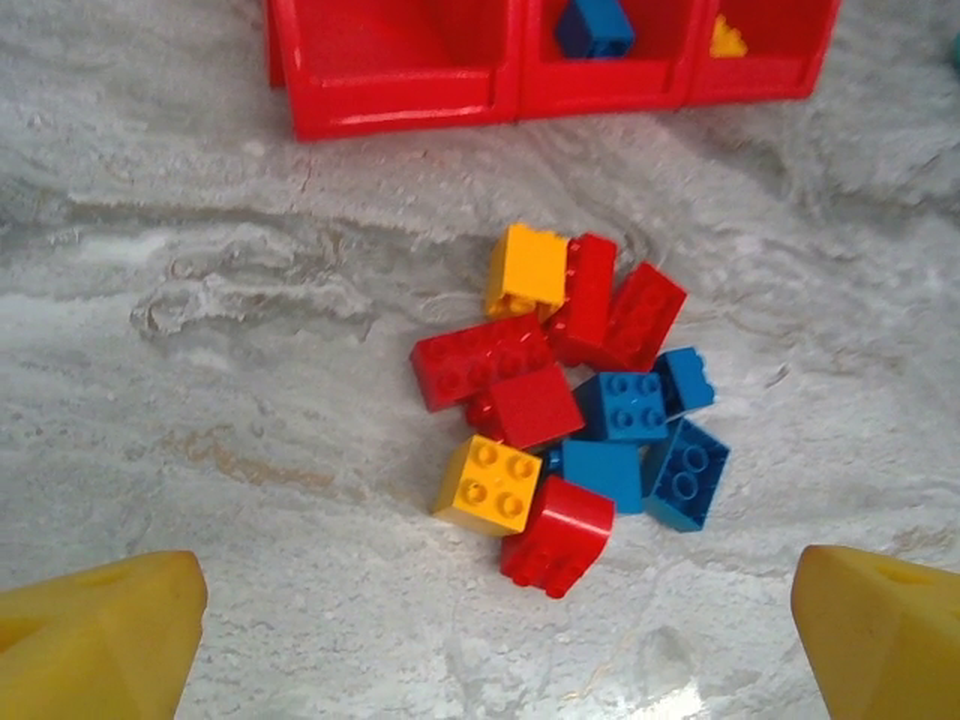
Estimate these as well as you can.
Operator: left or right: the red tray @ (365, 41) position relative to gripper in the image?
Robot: Left.
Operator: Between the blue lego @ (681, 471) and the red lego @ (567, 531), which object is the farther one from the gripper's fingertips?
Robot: The blue lego.
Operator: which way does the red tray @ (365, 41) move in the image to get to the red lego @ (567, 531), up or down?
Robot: Down.
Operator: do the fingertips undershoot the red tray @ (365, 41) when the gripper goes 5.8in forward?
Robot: Yes.
